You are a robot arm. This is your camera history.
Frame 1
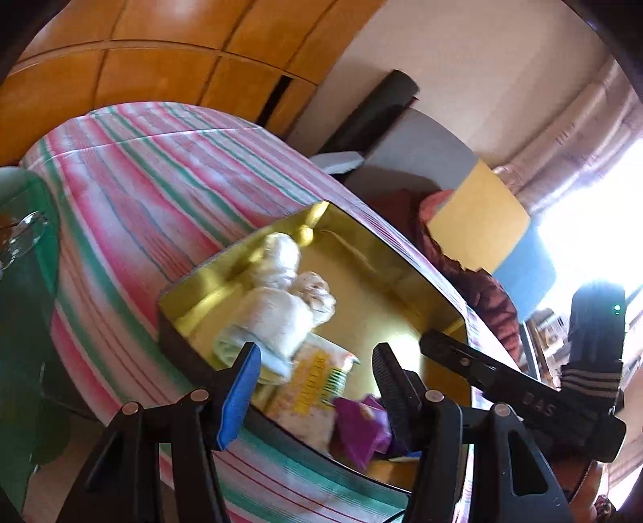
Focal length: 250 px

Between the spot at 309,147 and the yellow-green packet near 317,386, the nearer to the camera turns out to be the yellow-green packet near 317,386.
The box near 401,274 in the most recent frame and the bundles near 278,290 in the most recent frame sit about 21.4 cm from each other.
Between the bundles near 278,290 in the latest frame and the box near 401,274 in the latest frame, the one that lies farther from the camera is the box.
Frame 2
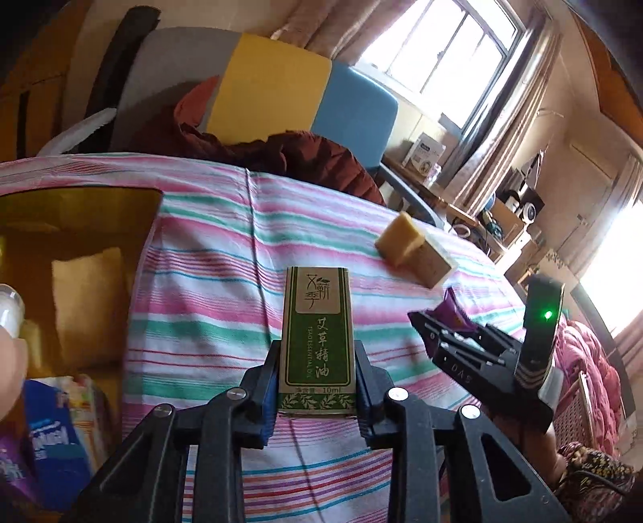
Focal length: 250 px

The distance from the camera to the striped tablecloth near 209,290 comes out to 18.6 cm.
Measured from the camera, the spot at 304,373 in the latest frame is 9.1 cm away.
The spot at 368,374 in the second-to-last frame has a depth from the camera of 23.2 cm.
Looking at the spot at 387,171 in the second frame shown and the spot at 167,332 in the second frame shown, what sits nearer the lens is the spot at 167,332 in the second frame shown.
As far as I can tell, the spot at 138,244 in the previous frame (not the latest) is 18.3 cm from the camera.
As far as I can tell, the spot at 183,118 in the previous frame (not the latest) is 39.2 cm from the camera.
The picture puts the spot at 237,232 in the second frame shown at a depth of 25.0 cm.
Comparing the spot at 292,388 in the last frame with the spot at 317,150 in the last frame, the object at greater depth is the spot at 317,150 in the last frame.
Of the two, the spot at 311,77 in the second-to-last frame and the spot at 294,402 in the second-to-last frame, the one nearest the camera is the spot at 294,402 in the second-to-last frame.
